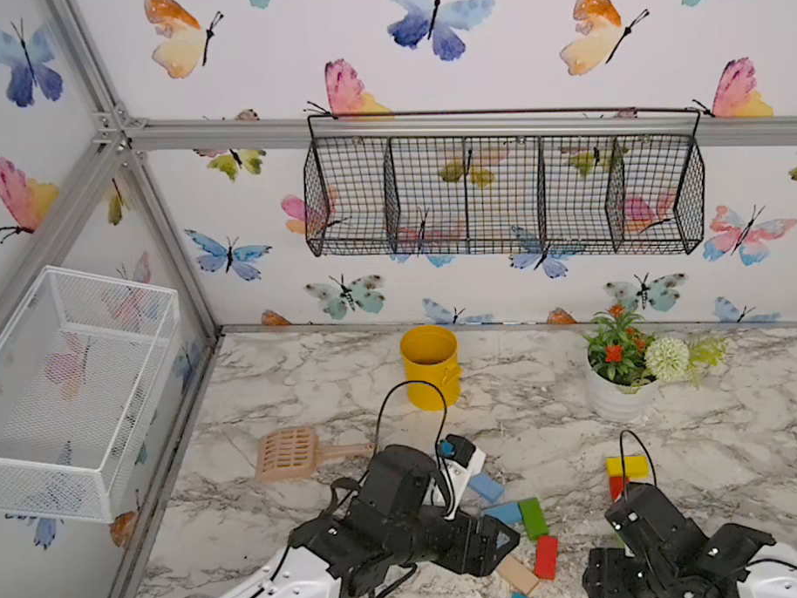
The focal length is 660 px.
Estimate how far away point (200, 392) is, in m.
1.196
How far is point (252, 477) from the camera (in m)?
1.032
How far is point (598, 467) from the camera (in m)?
1.043
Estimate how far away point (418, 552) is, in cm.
70.0
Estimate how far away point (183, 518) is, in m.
0.987
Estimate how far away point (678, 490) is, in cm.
101.6
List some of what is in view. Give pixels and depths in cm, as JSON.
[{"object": "yellow cup", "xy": [432, 360], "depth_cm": 105.7}, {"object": "dark green block", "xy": [534, 526], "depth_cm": 97.6}, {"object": "pink plastic scoop", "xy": [285, 453], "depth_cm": 103.7}]
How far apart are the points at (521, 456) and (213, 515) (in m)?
0.478
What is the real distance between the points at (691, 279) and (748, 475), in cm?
37.8
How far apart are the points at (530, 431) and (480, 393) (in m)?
0.116
